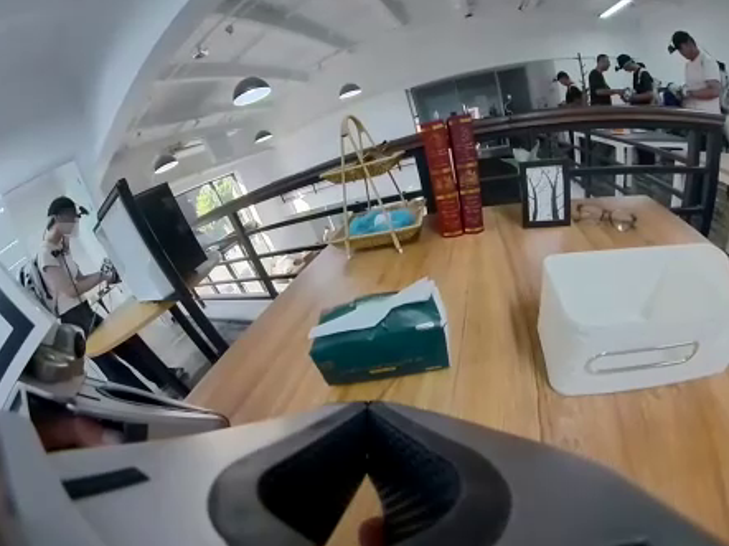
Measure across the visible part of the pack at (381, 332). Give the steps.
Actual size ≈ 15.9 cm
Endpoints: (311, 345), (446, 321)
Apparent size = √((446 − 311)² + (345 − 321)²) = 137 px
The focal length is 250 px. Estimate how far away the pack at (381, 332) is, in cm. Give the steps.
Depth = focal length × actual size ÷ apparent size = 250 × 15.9 ÷ 137 = 29.0 cm
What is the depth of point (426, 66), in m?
4.17
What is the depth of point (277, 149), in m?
5.49
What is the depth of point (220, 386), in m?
0.37
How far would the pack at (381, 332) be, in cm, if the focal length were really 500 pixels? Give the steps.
Depth = focal length × actual size ÷ apparent size = 500 × 15.9 ÷ 137 = 58.0 cm
